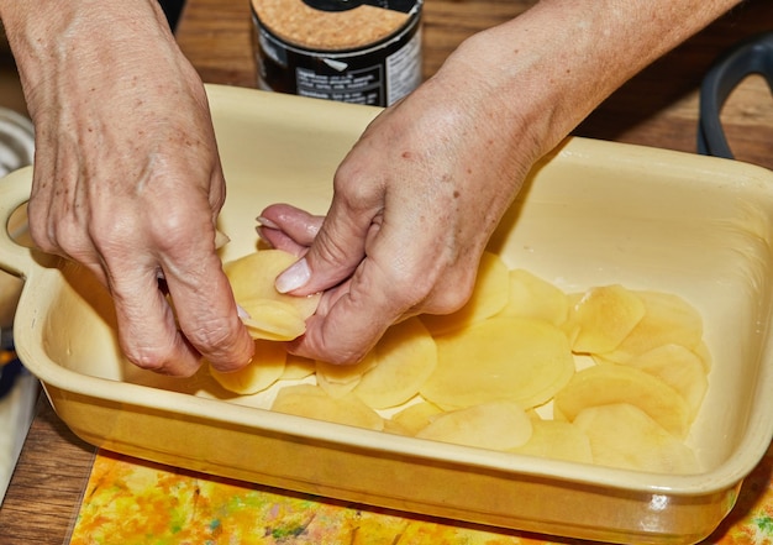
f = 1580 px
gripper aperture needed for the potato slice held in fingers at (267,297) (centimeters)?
The potato slice held in fingers at (267,297): about 4.2cm.
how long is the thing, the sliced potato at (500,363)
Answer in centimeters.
It comes to about 6.8cm.
